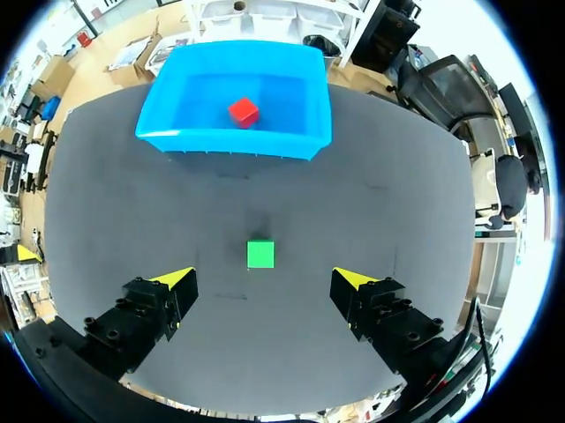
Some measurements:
Looking at this photo, what's the depth of the blue box at pixel (234,143)?
(1) 0.31 metres
(2) 0.20 metres
-> (2) 0.20 metres
Find the distance between the red cube at pixel (244,111) and the camera.
(1) 0.30 metres
(2) 0.11 metres
(3) 0.21 metres
(4) 0.15 metres
-> (3) 0.21 metres
Where along the depth axis is the green cube at pixel (259,254), counting from the camera?
(1) 0.30 metres
(2) 0.20 metres
-> (2) 0.20 metres
Can you tell how far the point at (179,91) is from the camera?
(1) 0.39 metres
(2) 0.23 metres
-> (2) 0.23 metres
Can you tell how far the point at (262,143) is from the camera?
(1) 0.11 metres
(2) 0.34 metres
(3) 0.20 metres
(4) 0.06 metres
-> (3) 0.20 metres
Looking at this photo, what's the depth of the point at (177,171)?
(1) 1.03 metres
(2) 0.23 metres
(3) 0.38 metres
(4) 0.62 metres
-> (2) 0.23 metres
Q: distance between the point at (357,57) and the red cube at pixel (244,111)?
(1) 1.58 metres
(2) 0.80 metres
-> (1) 1.58 metres
